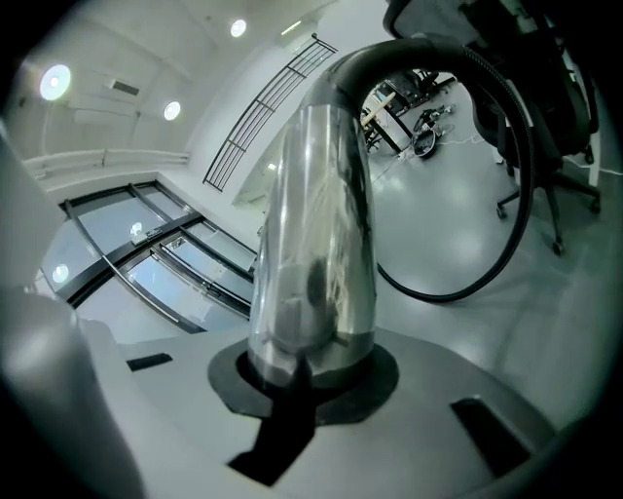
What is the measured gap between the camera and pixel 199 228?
3.32 metres

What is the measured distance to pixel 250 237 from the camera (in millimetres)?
4007

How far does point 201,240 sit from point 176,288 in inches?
59.42

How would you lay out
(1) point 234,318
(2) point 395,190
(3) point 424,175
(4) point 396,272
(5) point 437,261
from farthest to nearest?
1. (1) point 234,318
2. (2) point 395,190
3. (3) point 424,175
4. (4) point 396,272
5. (5) point 437,261

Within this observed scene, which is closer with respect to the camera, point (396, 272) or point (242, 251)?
point (396, 272)

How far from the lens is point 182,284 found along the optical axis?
2.01 meters

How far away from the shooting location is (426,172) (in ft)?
4.10

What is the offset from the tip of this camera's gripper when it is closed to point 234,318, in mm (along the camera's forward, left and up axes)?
(2166, 1267, -1232)

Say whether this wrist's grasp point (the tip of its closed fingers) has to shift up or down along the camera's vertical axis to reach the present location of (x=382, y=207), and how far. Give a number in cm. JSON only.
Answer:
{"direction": "up", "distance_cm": 51.3}

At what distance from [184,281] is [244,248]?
6.825 feet

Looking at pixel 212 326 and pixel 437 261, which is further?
pixel 212 326

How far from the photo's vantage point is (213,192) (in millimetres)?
4358

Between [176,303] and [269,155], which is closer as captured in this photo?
[176,303]

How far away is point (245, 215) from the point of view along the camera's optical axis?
477.8 centimetres

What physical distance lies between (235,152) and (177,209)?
2530 millimetres

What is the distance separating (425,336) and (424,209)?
3.343ft

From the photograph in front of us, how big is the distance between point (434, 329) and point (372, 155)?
387.7cm

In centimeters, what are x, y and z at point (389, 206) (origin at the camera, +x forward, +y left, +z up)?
(155.2, -95.6, 44.5)

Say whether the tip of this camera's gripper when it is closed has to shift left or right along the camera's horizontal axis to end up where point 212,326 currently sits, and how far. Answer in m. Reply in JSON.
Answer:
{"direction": "left", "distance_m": 1.441}

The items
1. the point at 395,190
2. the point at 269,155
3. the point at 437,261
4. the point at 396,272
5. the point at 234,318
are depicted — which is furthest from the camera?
the point at 269,155

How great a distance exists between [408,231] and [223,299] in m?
2.90

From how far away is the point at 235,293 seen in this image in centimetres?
259.4

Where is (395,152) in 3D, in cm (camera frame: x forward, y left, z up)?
(214.9, -157.3, 163.7)

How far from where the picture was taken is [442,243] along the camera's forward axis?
2.599 feet

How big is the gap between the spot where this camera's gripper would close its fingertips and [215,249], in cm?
380.0

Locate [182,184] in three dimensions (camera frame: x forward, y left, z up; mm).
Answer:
(3401, 3658, 1758)

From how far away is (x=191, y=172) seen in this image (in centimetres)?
420.2
